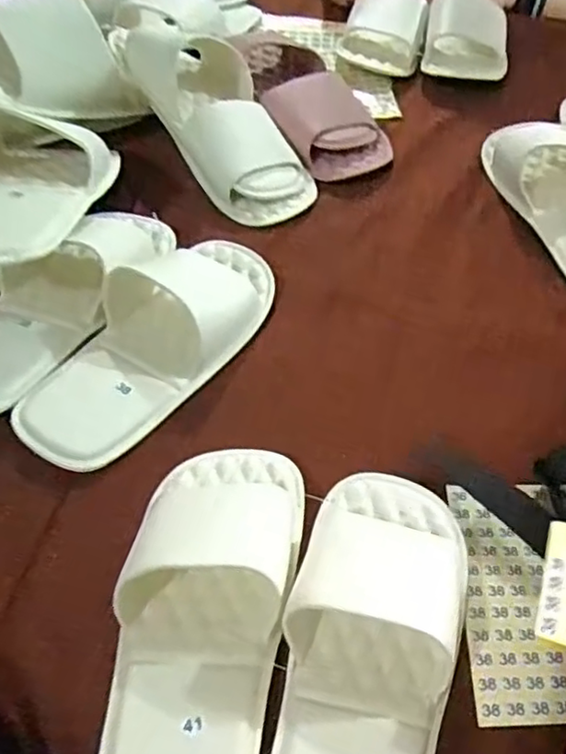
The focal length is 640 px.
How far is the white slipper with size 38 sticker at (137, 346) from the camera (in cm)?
47.9
